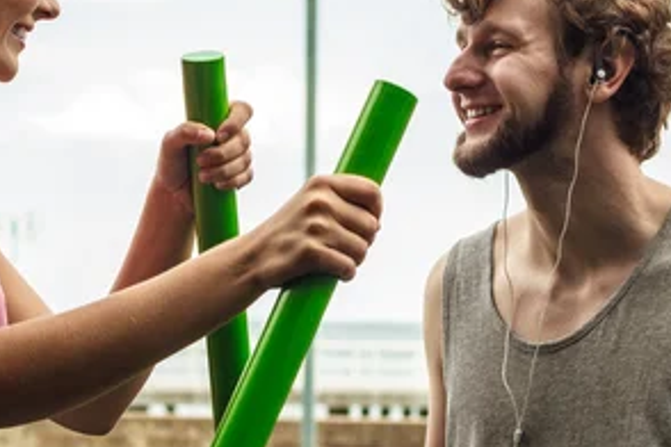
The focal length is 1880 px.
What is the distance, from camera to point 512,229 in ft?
8.36

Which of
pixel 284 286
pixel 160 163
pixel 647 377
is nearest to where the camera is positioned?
pixel 284 286

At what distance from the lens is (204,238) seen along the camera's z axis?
5.63 feet

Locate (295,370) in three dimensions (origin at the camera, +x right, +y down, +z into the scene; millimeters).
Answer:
(-30, 111, 1430)

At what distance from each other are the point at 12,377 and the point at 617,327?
941mm

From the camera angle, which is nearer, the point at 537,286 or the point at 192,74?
the point at 192,74

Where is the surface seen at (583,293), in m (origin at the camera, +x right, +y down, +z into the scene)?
(0.30, 0.08, 2.32)

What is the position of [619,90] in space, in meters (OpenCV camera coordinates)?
(0.37, -0.17, 2.44)

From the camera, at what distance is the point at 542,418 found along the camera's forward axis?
7.42 feet

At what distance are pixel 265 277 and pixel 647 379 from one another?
87 cm

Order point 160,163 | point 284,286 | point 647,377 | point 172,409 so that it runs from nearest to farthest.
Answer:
point 284,286 < point 160,163 < point 647,377 < point 172,409

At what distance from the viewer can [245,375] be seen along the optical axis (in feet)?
4.71

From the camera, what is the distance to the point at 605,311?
2.25 meters

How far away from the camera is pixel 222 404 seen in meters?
1.70

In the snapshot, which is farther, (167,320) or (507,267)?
(507,267)

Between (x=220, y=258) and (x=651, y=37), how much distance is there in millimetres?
1168

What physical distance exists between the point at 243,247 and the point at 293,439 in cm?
1404

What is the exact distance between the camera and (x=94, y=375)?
1.50 metres

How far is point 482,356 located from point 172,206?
0.59 meters

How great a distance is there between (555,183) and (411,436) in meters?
13.2

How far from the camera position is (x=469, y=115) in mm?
2358

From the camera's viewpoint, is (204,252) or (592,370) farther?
(592,370)

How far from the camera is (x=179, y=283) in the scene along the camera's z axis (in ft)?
4.83
